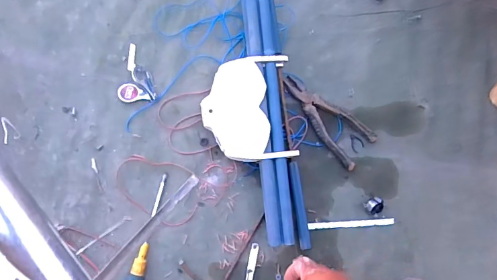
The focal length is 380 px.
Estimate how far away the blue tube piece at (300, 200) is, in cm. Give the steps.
Opposite edges: (293, 161), (306, 249)
True size parallel to the image plane ≈ 13.0 cm
Size in the image = √((306 − 293)² + (249 − 161)²) = 89 px
Distance = focal length × true size / size in the image = 380 × 13.0 / 89 = 55.5 cm
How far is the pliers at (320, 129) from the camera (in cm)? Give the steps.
Opposite edges: (286, 76), (370, 142)
True size parallel to the image plane ≈ 16.1 cm
Size in the image = √((370 − 286)² + (142 − 76)²) = 107 px
Distance = focal length × true size / size in the image = 380 × 16.1 / 107 = 57.2 cm
